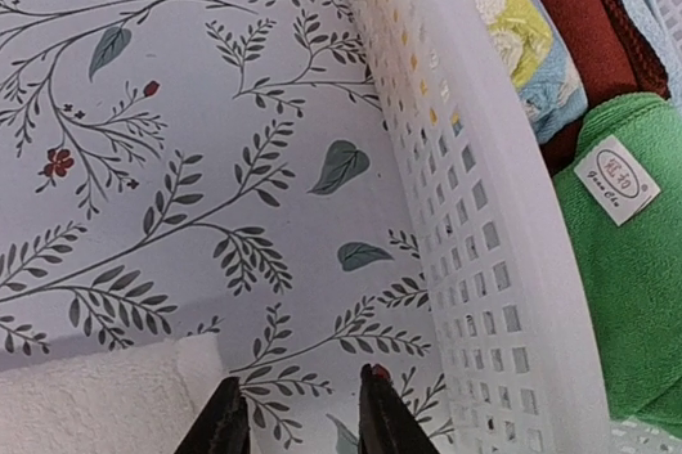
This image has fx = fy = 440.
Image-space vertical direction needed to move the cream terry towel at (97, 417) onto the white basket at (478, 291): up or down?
up
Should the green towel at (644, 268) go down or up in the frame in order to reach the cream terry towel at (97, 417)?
down
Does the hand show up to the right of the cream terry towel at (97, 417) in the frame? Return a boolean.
true
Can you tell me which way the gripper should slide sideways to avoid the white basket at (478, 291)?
left
